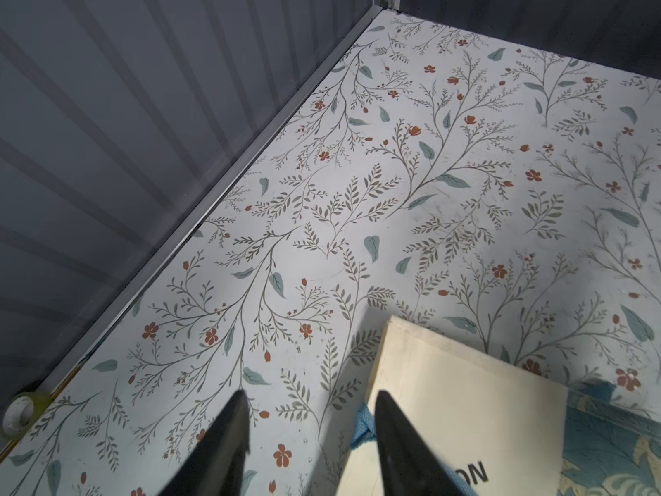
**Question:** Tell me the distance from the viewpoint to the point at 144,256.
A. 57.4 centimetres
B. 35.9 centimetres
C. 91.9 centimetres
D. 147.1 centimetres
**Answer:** B. 35.9 centimetres

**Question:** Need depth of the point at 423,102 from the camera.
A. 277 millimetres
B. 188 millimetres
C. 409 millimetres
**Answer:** C. 409 millimetres

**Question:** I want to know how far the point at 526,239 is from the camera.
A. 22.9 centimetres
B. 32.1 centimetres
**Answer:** B. 32.1 centimetres

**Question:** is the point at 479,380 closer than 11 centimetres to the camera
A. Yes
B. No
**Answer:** B. No

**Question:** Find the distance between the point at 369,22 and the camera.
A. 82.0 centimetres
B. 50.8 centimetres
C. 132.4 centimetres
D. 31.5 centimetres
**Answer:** B. 50.8 centimetres

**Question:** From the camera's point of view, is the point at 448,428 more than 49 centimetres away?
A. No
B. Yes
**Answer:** A. No

